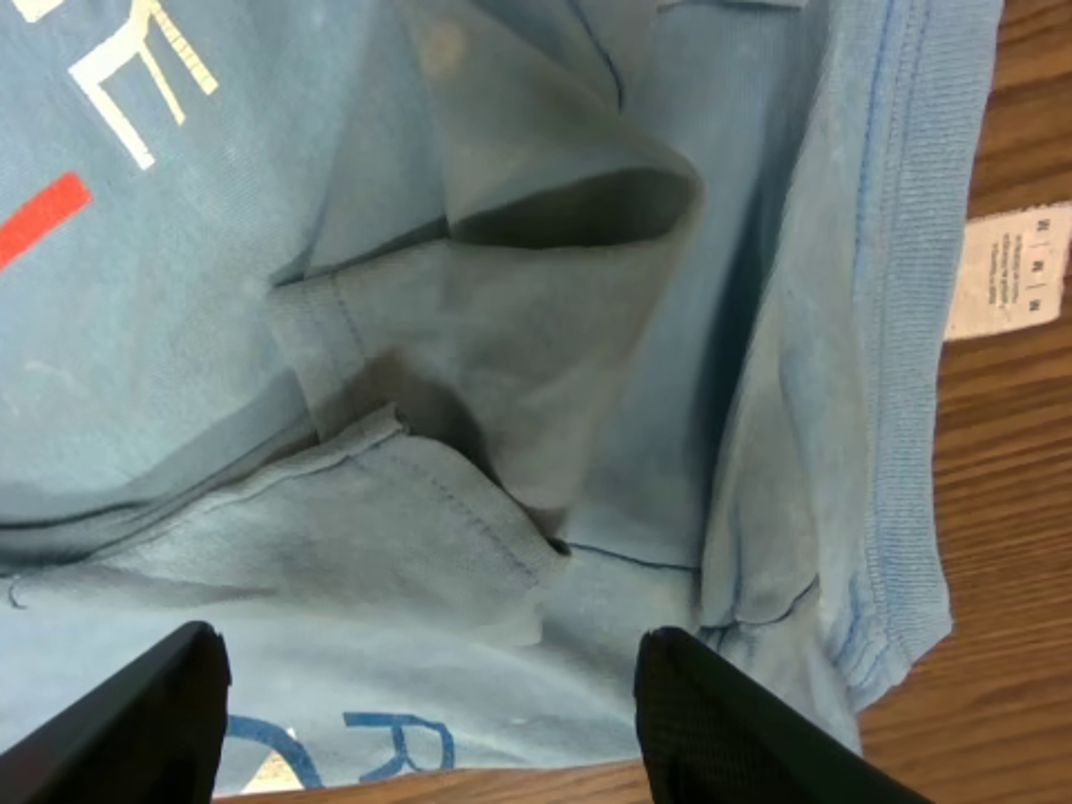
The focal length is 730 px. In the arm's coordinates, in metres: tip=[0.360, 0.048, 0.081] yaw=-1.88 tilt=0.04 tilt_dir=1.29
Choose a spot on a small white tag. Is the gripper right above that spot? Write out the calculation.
Small white tag: at (1019, 242)
Going straight down, the gripper lands at: (444, 411)
Offset right in the picture ≈ 0.121 m
Offset up in the picture ≈ 0.039 m
Picture right, in the arm's axes = (cos(yaw), sin(yaw)) = (cos(-1.88), sin(-1.88)) = (-0.304, -0.953)
Picture up, in the arm's axes = (-sin(yaw), cos(yaw)) = (0.953, -0.304)
Move = offset right * picture right + offset up * picture up = 0.121 * (-0.304, -0.953) + 0.039 * (0.953, -0.304) = (0.000, -0.127) m
New position = tip + move = (0.360, 0.048) + (0.000, -0.127) = (0.360, -0.079) m
Length of the move = sqrt(0.000^2 + (-0.127)^2) = 0.127 m
Lined up (within 0.02 m)? 0.127 >= 0.02, so no
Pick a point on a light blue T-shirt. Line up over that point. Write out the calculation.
Light blue T-shirt: at (358, 331)
Going straight down, the gripper lands at: (444, 411)
Offset right in the picture ≈ -0.019 m
Offset up in the picture ≈ 0.018 m
Picture right, in the arm's axes = (cos(yaw), sin(yaw)) = (cos(-1.88), sin(-1.88)) = (-0.304, -0.953)
Picture up, in the arm's axes = (-sin(yaw), cos(yaw)) = (0.953, -0.304)
Move = offset right * picture right + offset up * picture up = -0.019 * (-0.304, -0.953) + 0.018 * (0.953, -0.304) = (0.023, 0.013) m
New position = tip + move = (0.360, 0.048) + (0.023, 0.013) = (0.383, 0.061) m
Length of the move = sqrt(0.023^2 + 0.013^2) = 0.026 m
Lined up already (within 0.02 m)? 0.026 >= 0.02, so no
